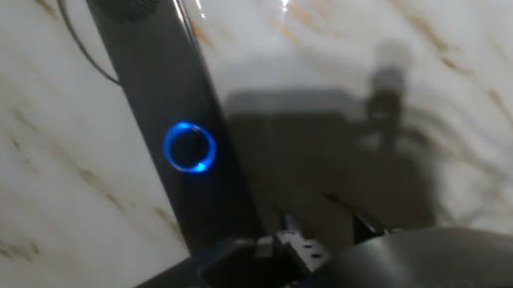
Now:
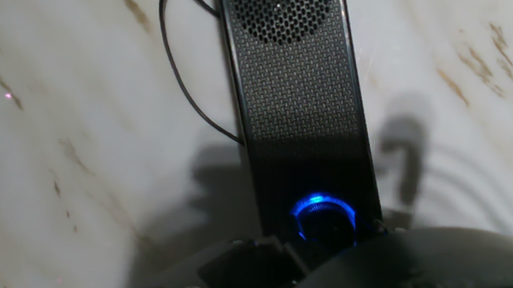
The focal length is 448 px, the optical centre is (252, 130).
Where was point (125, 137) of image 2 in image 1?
[56, 100]
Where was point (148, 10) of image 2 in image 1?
[52, 3]
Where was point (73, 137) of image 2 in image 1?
[18, 106]
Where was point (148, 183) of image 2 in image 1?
[79, 131]
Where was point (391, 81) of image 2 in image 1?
[241, 32]
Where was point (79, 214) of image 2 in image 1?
[35, 160]
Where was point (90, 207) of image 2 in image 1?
[42, 154]
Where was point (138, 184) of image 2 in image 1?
[72, 133]
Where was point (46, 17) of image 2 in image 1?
out of view
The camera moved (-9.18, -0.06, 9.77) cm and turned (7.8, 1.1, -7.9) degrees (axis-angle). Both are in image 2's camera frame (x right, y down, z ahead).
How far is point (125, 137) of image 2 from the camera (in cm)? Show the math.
Match in image 1: (56, 100)
Lens distortion: small
Corrected for the turn = (56, 100) rotated by (-7.8, -1.1, 7.9) degrees = (48, 133)
Disparity in x = 48 - 125 = -77 px
Pixels from centre = 48 - 252 = -204 px
Depth = (focal length × move right - pixels from centre × move ahead) / disparity = (448 × (-9.18) - (-204) × 9.77) / (-77) = (-4112.64 - (-1993.08)) / (-77) = -2119.56 / (-77) = 27.5 cm
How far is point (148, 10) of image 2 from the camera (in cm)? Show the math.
Match in image 1: (52, 3)
Lens distortion: small
Corrected for the turn = (52, 3) rotated by (-7.8, -1.1, 7.9) degrees = (63, 40)
Disparity in x = 63 - 148 = -85 px
Pixels from centre = 63 - 252 = -189 px
Depth = (focal length × move right - pixels from centre × move ahead) / disparity = (448 × (-9.18) - (-189) × 9.77) / (-85) = (-4112.64 - (-1846.53)) / (-85) = -2266.11 / (-85) = 26.7 cm
